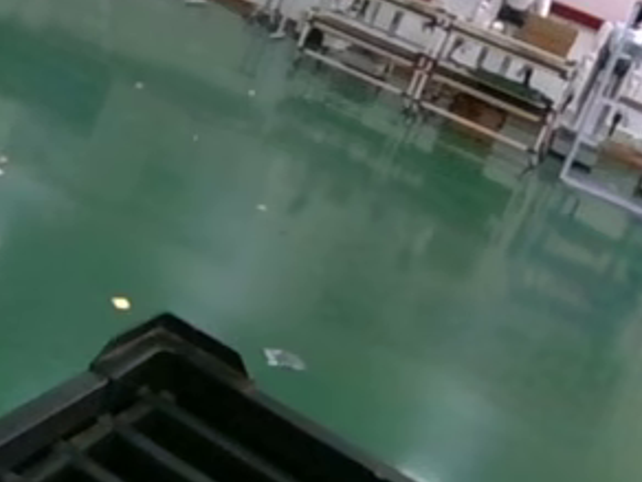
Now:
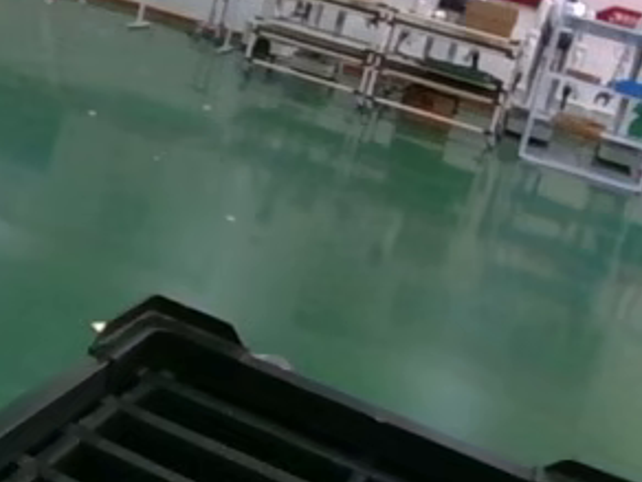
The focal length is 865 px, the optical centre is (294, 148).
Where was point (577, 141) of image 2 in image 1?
[621, 170]
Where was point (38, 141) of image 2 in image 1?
[81, 108]
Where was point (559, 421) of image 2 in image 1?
[568, 456]
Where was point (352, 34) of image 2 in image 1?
[407, 35]
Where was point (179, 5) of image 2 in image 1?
out of view
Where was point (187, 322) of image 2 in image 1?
[195, 344]
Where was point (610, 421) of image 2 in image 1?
[619, 462]
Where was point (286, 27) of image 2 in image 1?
[342, 21]
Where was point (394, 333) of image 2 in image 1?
[411, 344]
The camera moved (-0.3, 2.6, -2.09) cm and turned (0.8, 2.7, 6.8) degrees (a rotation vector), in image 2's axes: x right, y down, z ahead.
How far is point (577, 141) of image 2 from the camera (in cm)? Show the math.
Match in image 1: (621, 170)
Lens distortion: small
With the camera's turn undone = (621, 170) rotated by (-0.8, -2.7, -6.8) degrees = (576, 146)
Disparity in y = 146 - 141 = 5 px, too small to triangulate
Depth by eye ≈ 658.5 cm
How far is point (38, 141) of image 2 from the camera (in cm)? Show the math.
Match in image 1: (81, 108)
Lens distortion: small
With the camera's turn undone = (81, 108) rotated by (-0.8, -2.7, -6.8) degrees = (35, 148)
Disparity in y = 148 - 141 = 7 px, too small to triangulate
Depth by eye ≈ 376.5 cm
